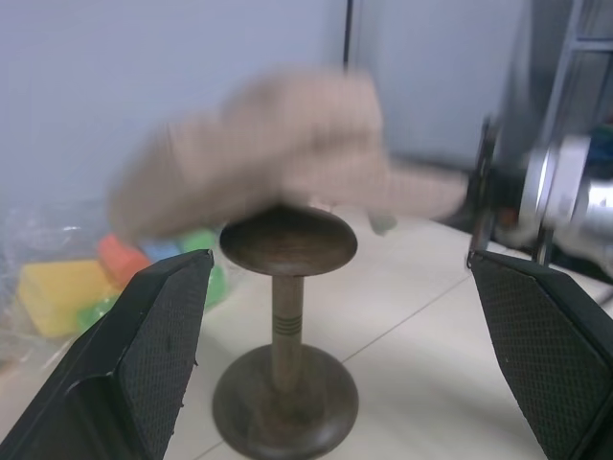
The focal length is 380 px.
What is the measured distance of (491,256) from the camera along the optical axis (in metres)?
0.091

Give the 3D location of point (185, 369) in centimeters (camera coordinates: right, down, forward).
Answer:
(-2.6, 2.9, 8.0)

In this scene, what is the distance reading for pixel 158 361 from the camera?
68 mm

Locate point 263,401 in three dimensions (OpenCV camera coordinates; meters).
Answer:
(-0.044, 0.176, 0.392)

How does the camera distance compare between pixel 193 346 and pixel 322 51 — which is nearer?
pixel 193 346

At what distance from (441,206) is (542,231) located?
94 millimetres

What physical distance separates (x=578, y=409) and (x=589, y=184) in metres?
0.244

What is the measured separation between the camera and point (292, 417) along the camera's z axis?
14.94 inches

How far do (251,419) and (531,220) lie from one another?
1.023 feet

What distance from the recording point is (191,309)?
0.280 feet

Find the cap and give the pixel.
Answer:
[279,163]

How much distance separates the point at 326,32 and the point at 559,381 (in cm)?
91.9

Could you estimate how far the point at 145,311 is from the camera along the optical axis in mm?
66

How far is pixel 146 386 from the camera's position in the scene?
0.063 m

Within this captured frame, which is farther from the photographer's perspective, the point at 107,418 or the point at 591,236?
the point at 591,236

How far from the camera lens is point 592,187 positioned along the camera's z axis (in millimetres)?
250

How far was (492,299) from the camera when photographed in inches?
3.54

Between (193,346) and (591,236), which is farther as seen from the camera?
(591,236)
